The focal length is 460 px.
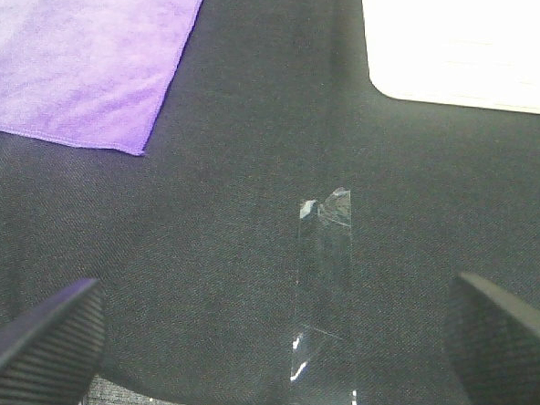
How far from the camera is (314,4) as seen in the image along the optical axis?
52.6 cm

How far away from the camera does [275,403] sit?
0.300 meters

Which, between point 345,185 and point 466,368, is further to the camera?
point 345,185

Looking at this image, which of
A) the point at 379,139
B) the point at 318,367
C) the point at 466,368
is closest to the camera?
the point at 466,368

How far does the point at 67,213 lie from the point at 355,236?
22.7 centimetres

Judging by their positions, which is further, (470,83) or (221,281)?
(470,83)

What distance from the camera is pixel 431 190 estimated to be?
15.65 inches

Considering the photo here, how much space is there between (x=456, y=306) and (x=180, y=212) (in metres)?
0.276

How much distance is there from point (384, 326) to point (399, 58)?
0.944 feet

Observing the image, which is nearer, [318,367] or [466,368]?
[466,368]

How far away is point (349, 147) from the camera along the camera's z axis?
1.363ft

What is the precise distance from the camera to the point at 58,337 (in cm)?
9.7

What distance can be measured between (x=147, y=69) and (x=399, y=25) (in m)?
0.280

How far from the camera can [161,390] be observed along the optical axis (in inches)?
11.70

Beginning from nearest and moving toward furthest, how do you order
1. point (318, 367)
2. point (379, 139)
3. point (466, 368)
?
1. point (466, 368)
2. point (318, 367)
3. point (379, 139)

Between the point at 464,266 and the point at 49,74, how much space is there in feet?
1.332

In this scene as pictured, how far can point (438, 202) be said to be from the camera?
39.0 cm

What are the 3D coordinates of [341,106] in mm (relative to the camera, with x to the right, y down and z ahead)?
(70, -94, 443)

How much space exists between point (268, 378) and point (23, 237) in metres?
0.208

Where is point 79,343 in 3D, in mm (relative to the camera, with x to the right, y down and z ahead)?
(-43, 32, 106)

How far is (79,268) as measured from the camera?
1.100 feet

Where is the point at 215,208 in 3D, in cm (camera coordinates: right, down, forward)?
(-4.4, 0.5, 37.0)

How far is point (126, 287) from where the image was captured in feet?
1.080
